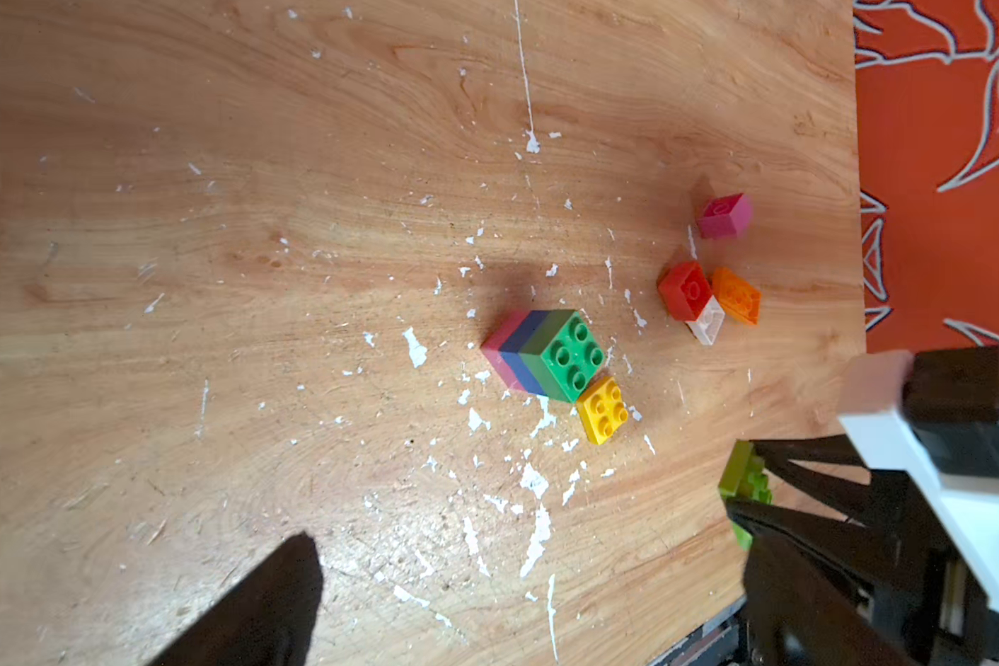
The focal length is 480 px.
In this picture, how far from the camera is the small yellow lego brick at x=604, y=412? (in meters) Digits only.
0.312
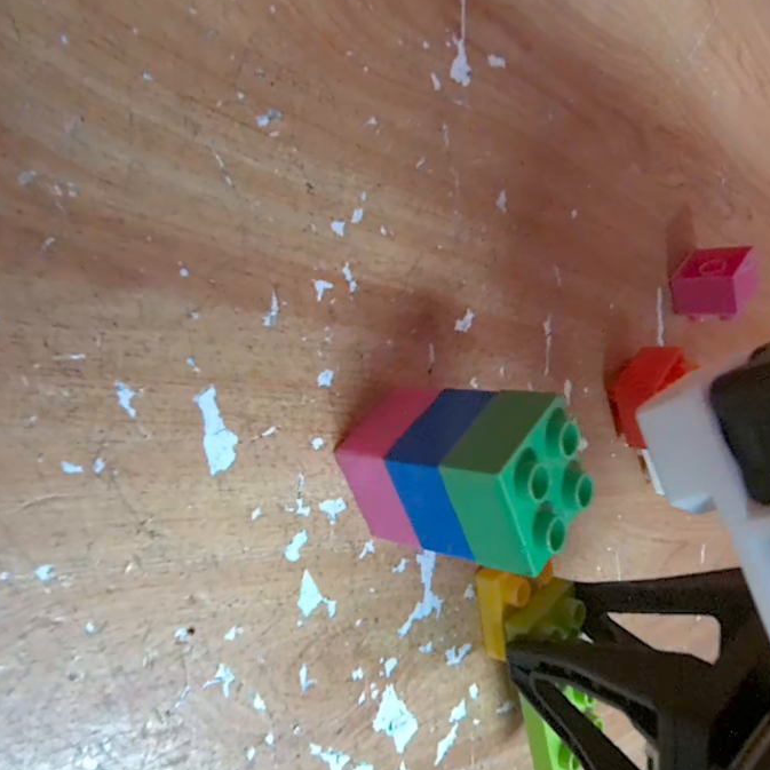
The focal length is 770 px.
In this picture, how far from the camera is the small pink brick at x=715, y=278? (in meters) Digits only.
0.363
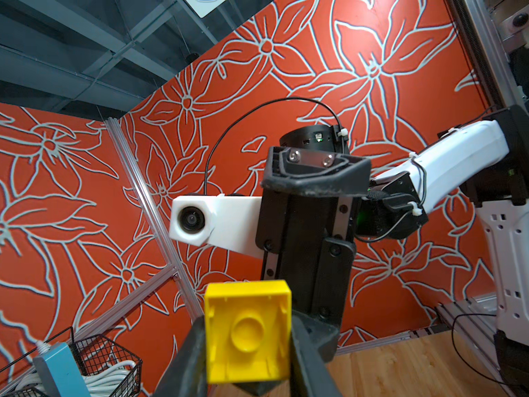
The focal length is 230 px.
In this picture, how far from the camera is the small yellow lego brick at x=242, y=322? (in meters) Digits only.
0.080
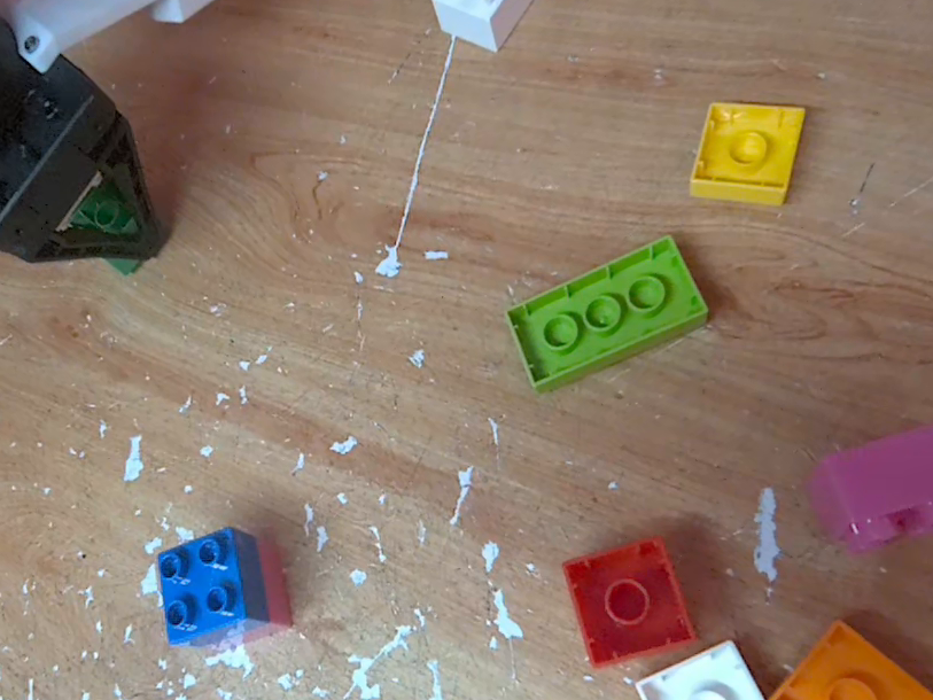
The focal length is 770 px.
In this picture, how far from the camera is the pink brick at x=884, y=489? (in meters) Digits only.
0.217
